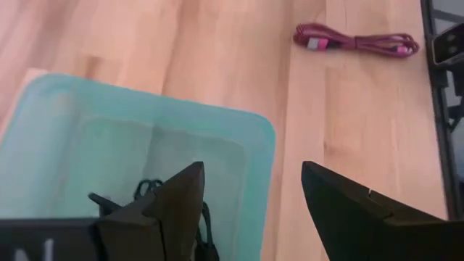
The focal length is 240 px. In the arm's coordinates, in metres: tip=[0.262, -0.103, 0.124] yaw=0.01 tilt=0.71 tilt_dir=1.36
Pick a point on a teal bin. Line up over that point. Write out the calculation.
Teal bin: pixel (97, 136)
Spot straight below the gripper: (221, 196)
Offset right in the image ≈ -0.122 m
Offset up in the image ≈ 0.054 m
Image right, in the arm's axes = (cos(yaw), sin(yaw)) = (cos(0.01), sin(0.01)) = (1.000, 0.010)
Image up, in the arm's axes = (-sin(yaw), cos(yaw)) = (-0.010, 1.000)
Move = offset right * image right + offset up * image up = -0.122 * (1.000, 0.010) + 0.054 * (-0.010, 1.000) = (-0.123, 0.053) m
Target = tip + move = (0.262, -0.103) + (-0.123, 0.053) = (0.139, -0.050) m
Distance to move = sqrt((-0.123)^2 + 0.053^2) = 0.134 m
Lined up before the move (within 0.02 m)? 0.134 >= 0.02, so no
